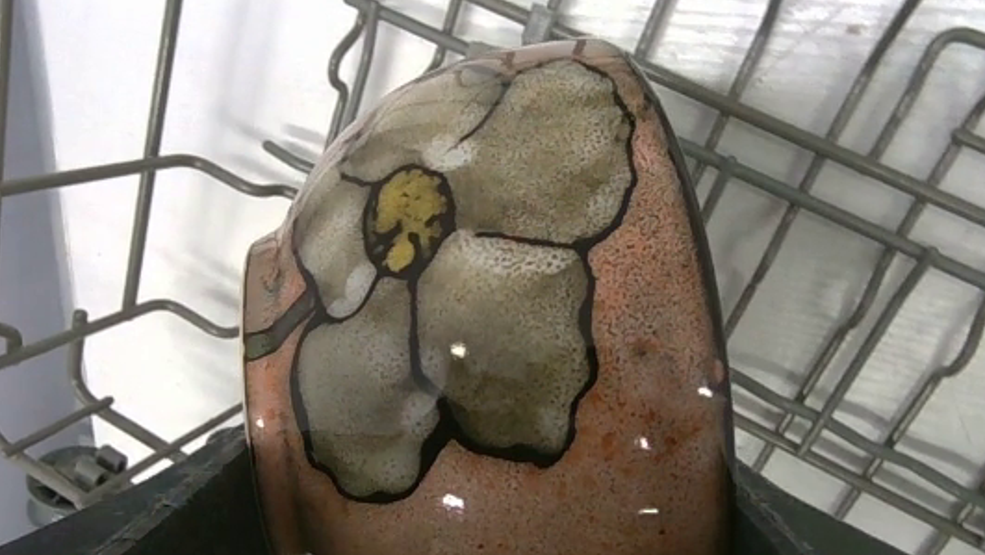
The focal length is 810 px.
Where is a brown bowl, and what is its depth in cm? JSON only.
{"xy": [486, 381], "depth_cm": 10.3}
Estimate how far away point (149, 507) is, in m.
0.100
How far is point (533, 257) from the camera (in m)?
0.104
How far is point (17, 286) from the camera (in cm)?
36.9
